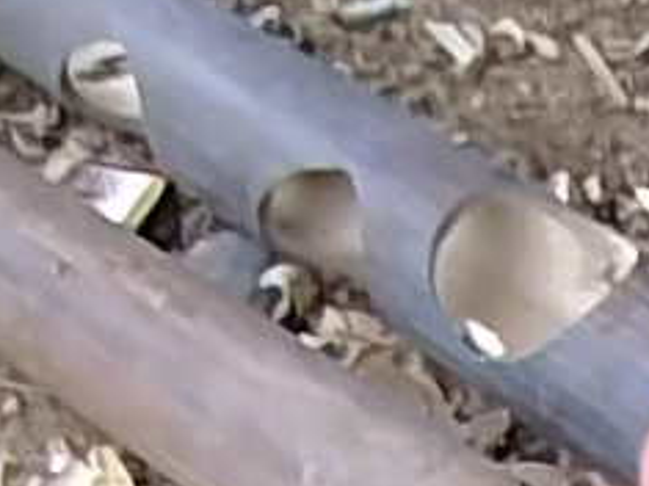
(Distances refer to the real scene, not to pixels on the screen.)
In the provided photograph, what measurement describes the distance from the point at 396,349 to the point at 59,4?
0.676ft

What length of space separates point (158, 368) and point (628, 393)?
0.149 meters

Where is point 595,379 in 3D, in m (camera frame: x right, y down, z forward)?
(0.086, 0.043, 0.562)

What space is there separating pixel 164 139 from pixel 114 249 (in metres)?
0.120

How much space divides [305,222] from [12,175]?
0.124m

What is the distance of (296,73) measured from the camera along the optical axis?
2.188 ft

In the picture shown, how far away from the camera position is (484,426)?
0.631 metres

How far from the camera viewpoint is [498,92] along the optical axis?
811mm

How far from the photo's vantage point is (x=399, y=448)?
0.541 meters

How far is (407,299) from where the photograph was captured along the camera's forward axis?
617 mm

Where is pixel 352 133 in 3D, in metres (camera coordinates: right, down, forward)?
(0.010, -0.039, 0.642)

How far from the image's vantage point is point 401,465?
534 millimetres

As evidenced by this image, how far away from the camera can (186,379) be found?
0.565 m

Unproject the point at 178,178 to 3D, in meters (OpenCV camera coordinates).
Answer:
(-0.059, -0.026, 0.728)

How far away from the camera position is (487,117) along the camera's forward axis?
0.788 metres

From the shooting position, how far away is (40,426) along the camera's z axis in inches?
24.81
